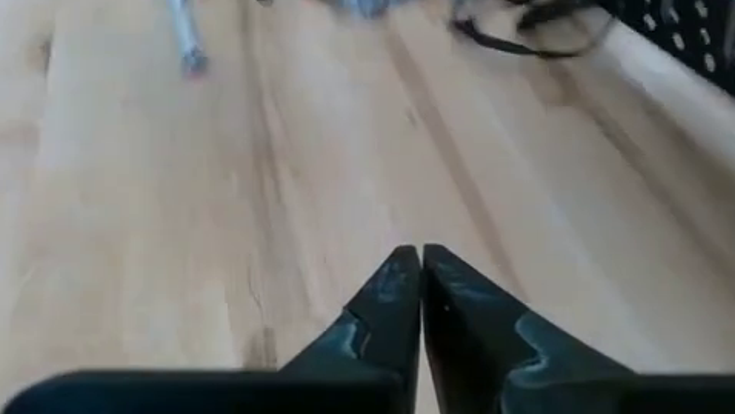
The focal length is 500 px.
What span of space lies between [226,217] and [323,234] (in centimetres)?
5.0

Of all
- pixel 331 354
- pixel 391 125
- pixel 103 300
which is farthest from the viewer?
pixel 391 125

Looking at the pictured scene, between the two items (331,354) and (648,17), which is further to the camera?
(648,17)

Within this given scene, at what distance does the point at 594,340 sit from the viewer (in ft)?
0.780

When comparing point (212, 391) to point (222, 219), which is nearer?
point (212, 391)

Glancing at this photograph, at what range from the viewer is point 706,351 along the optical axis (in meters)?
0.240

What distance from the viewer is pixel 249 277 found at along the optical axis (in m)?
0.240

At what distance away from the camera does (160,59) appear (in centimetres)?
32.5

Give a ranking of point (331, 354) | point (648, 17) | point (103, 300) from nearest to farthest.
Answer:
1. point (331, 354)
2. point (103, 300)
3. point (648, 17)

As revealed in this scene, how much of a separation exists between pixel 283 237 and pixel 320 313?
45 millimetres

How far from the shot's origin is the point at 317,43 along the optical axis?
13.85 inches

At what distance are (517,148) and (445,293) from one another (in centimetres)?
23.8

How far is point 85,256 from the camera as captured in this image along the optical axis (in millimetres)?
238

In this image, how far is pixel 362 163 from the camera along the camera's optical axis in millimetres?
289

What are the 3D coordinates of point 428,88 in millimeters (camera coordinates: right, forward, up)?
(41, 335, 80)

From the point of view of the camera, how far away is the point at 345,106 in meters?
0.316

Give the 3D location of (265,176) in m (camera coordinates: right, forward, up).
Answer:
(-0.056, 0.277, 0.017)

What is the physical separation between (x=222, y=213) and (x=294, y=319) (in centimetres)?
7.0

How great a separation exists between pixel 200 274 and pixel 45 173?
106mm

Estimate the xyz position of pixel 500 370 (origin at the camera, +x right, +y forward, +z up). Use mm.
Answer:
(17, 66, -21)

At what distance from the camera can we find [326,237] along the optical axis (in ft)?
0.844

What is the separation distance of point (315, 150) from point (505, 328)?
233mm
